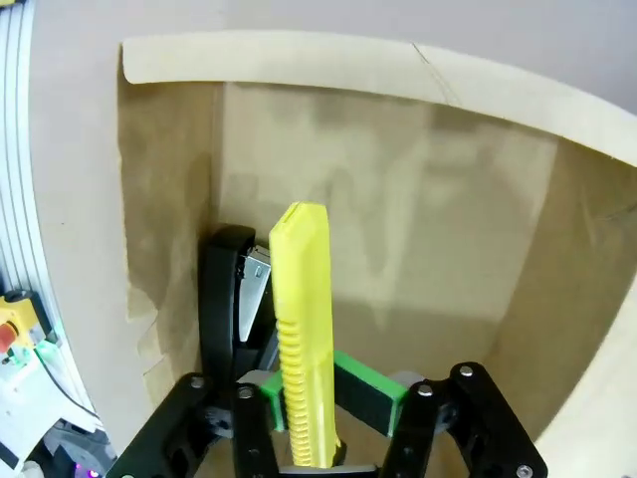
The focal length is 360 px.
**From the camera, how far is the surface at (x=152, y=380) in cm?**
14.8 centimeters

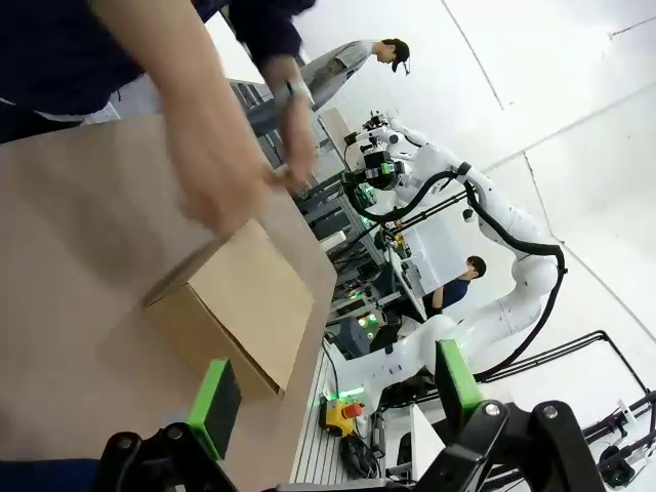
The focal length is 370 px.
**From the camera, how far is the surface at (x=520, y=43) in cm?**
329.1 centimeters

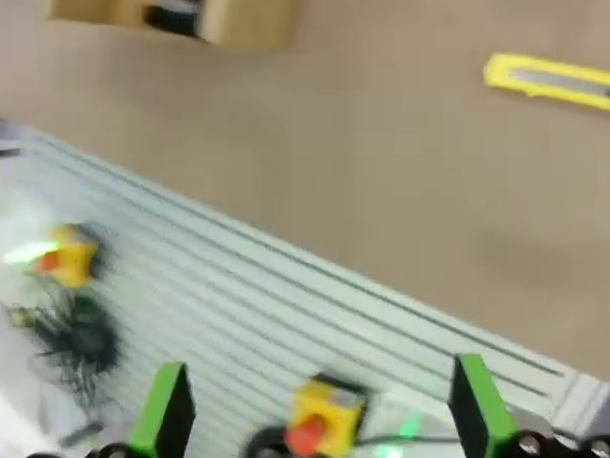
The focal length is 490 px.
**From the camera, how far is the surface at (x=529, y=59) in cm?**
29.6 centimeters

